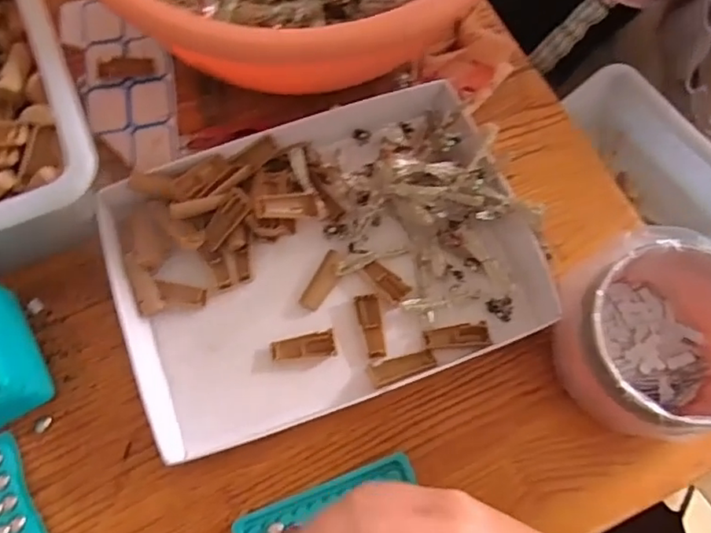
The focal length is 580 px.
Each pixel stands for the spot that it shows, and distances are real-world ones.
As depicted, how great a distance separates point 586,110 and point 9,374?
751 millimetres

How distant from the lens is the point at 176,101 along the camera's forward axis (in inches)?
19.75

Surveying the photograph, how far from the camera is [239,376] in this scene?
42.6 cm

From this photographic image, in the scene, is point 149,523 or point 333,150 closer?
point 149,523

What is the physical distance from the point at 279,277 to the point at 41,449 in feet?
0.708

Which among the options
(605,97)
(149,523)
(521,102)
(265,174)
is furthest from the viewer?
(605,97)

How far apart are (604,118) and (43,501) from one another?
0.783 meters

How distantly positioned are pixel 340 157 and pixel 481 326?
17.6cm

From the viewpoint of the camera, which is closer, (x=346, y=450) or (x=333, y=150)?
(x=346, y=450)

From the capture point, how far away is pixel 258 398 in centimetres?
42.2

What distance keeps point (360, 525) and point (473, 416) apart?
0.665 ft

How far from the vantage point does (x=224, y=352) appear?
0.431 metres

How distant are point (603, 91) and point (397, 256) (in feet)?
1.619

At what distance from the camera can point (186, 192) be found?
437mm

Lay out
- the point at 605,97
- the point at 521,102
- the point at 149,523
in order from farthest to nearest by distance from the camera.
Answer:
the point at 605,97 → the point at 521,102 → the point at 149,523

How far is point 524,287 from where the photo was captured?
458 millimetres

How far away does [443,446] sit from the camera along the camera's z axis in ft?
1.404

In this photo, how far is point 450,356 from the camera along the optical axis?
0.434 m

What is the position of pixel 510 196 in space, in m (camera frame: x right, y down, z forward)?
(0.114, -0.052, 0.436)

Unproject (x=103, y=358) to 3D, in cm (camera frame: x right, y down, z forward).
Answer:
(-19.5, 7.1, 43.9)

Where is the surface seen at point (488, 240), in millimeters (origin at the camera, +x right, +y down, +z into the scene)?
(104, -20, 462)

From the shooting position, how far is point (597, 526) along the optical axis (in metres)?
0.423
